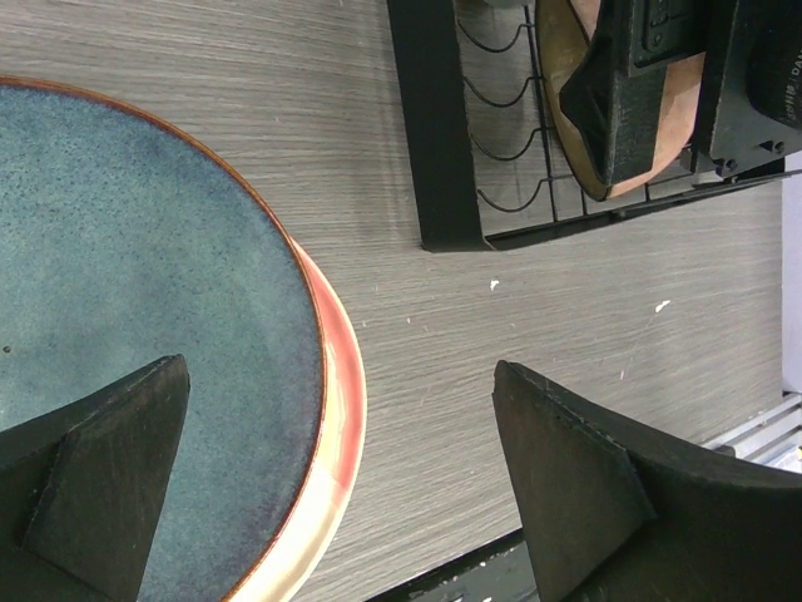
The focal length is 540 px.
<question>Should you shift left or right to be lined up with the dark teal speckled plate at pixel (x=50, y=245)?</question>
<answer>Left, I think.</answer>
<question>What is the depth value of the dark teal speckled plate? [centimeters]</question>
<answer>Approximately 19.4 cm.</answer>
